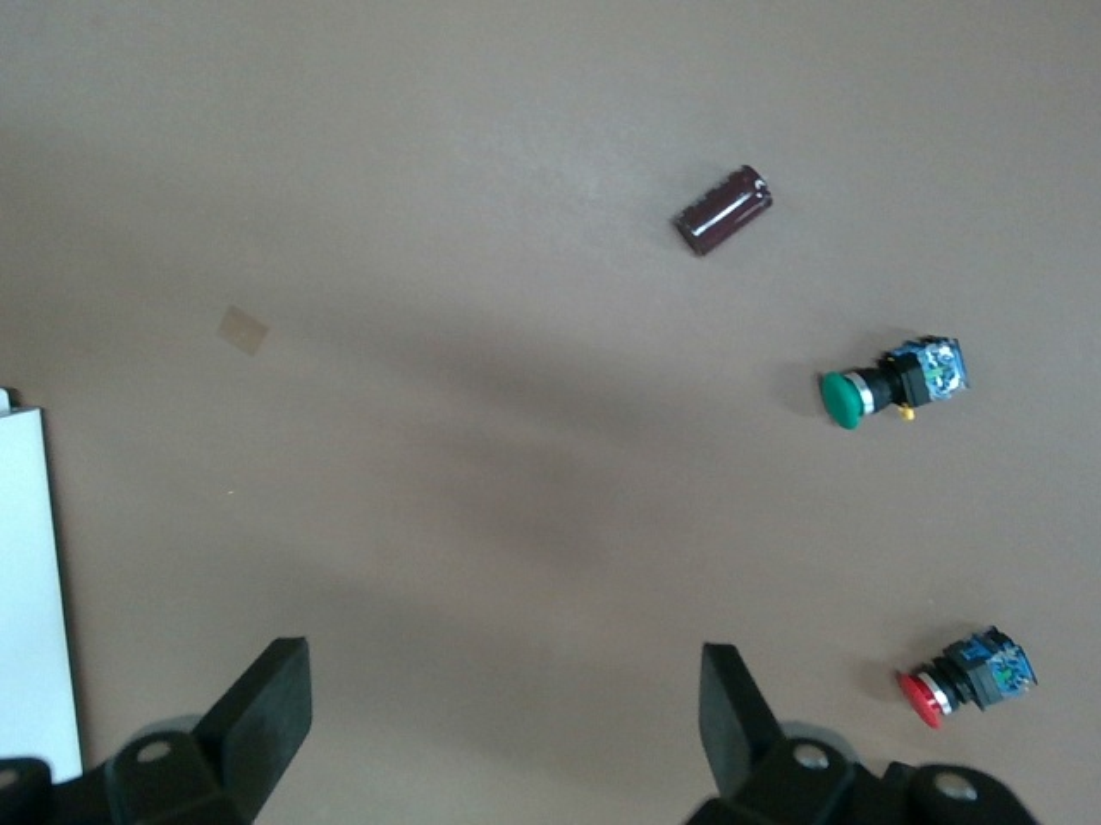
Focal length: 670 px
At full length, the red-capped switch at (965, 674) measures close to 8.0 cm.
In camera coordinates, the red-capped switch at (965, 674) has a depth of 45.3 cm.
